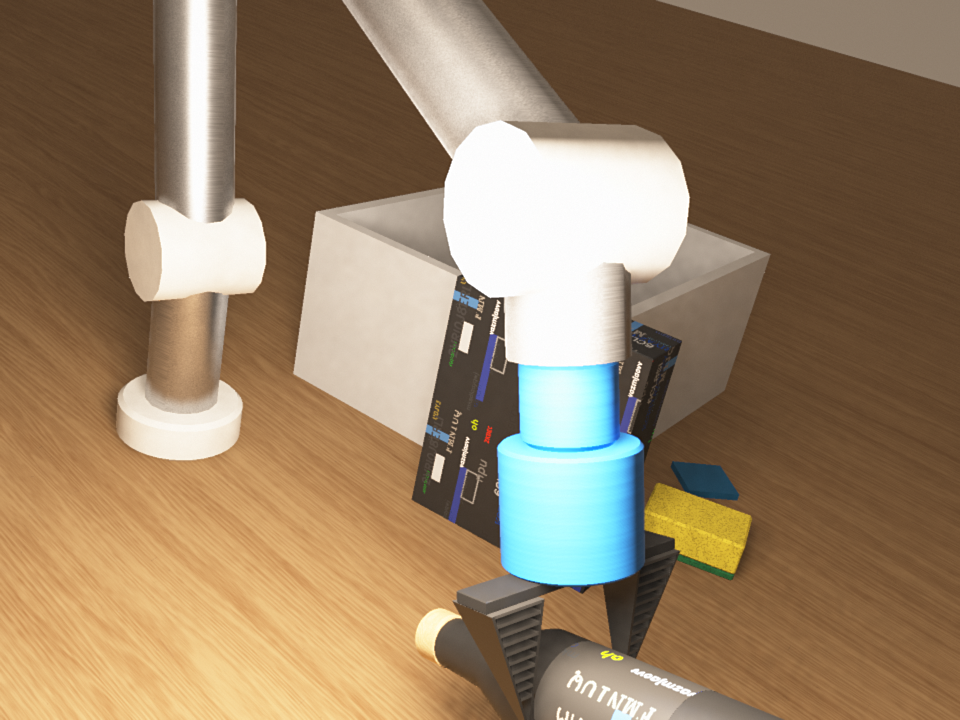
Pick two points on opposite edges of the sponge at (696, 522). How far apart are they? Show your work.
Physical size ≈ 5.9 cm
Endpoints: (682, 561), (705, 499)
Size in pixels = √((705 − 682)² + (561 − 499)²) = 66 px
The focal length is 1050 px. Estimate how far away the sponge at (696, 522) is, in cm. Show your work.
Distance from the camera = focal length × physical size / size in pixels = 1050 × 5.9 / 66 = 93.9 cm
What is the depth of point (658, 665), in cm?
75.4
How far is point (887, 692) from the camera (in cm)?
77.9
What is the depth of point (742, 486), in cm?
101.8
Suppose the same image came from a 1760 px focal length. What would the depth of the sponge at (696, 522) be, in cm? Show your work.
Distance from the camera = focal length × physical size / size in pixels = 1760 × 5.9 / 66 = 157.3 cm
